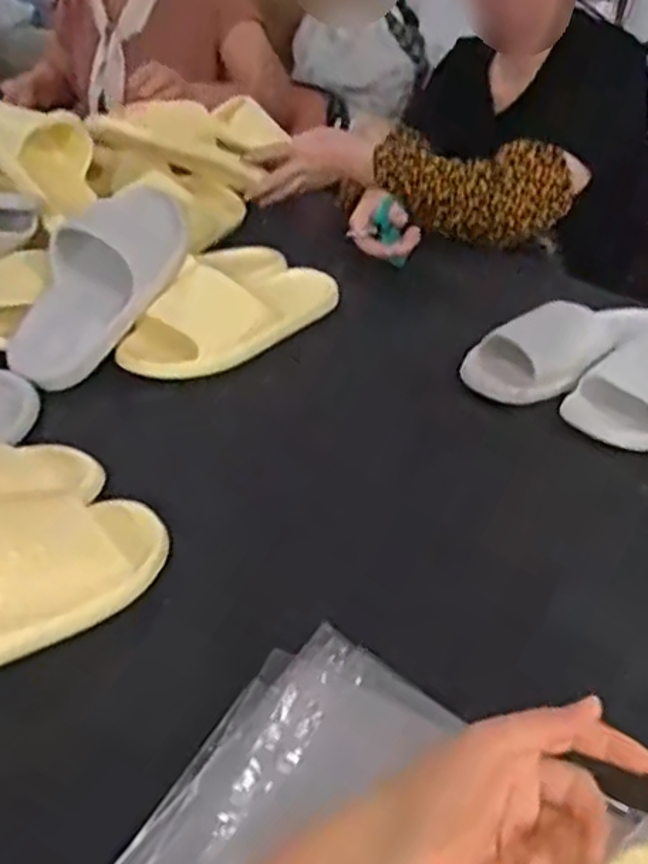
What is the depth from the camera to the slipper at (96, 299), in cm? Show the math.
Opposite edges: (167, 194), (13, 372)
True span across the line of sight ≈ 23.8 cm
Span in the image = sqrt((167 - 13)^2 + (372 - 194)^2) = 235 px
Focal length ≈ 830 px
Depth = focal length * true span / span in the image = 830 * 23.8 / 235 = 84.1 cm
